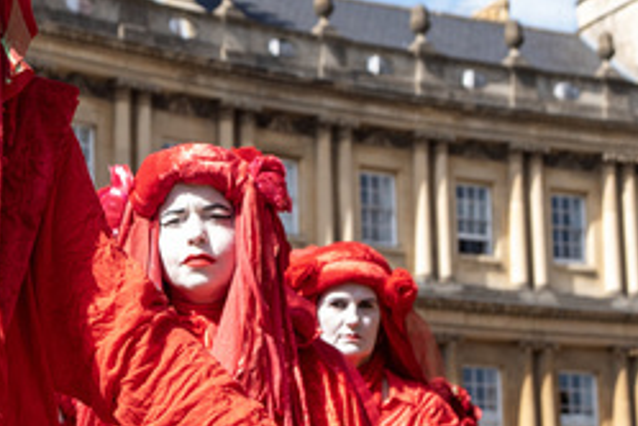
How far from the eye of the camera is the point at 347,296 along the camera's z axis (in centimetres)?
712

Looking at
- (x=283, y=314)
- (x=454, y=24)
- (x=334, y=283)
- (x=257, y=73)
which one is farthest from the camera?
(x=454, y=24)

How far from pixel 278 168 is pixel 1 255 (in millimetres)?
3100

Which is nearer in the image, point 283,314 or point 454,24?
point 283,314

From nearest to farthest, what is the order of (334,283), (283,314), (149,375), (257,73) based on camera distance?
(149,375) < (283,314) < (334,283) < (257,73)

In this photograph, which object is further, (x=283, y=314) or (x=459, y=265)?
(x=459, y=265)

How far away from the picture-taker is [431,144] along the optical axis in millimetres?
40957

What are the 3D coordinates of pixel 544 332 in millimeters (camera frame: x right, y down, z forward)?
(5142, 2733, 41339)

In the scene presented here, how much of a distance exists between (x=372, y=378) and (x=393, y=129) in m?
33.0

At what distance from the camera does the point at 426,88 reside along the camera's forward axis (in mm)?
40936

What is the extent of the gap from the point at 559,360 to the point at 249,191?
36.8 metres

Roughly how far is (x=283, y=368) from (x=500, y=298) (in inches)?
1395

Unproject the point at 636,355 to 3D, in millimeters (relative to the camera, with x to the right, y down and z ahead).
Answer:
(7403, 3333, 42411)

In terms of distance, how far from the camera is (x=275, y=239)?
5.68 metres

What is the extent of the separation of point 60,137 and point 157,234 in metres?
2.86

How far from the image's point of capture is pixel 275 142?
1517 inches

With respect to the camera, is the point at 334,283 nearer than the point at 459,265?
Yes

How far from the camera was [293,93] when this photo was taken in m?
38.6

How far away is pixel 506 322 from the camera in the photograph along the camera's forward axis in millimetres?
40757

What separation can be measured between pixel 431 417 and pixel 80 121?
27.1 m

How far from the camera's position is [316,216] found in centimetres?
3859

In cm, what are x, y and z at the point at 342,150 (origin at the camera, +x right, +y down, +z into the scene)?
(50, -139, 3951)

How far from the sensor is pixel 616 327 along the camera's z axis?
42220 mm
